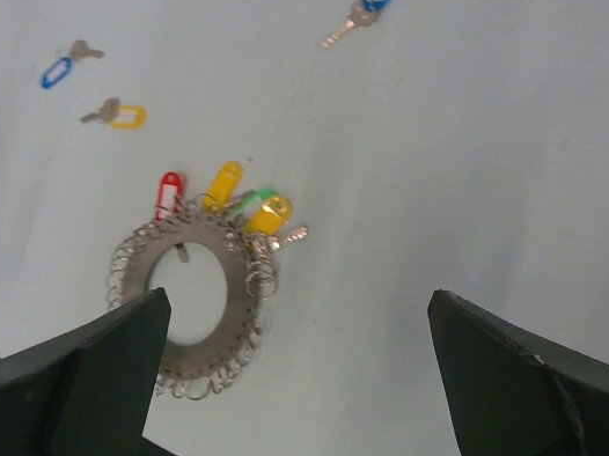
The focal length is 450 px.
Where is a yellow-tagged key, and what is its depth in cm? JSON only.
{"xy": [276, 212], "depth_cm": 35.6}
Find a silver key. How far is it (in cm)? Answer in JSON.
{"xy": [360, 17], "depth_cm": 35.7}
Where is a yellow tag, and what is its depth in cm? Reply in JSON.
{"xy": [131, 116], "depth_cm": 44.4}
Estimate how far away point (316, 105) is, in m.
0.36
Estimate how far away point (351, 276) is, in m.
0.33
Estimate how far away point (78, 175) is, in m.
0.46
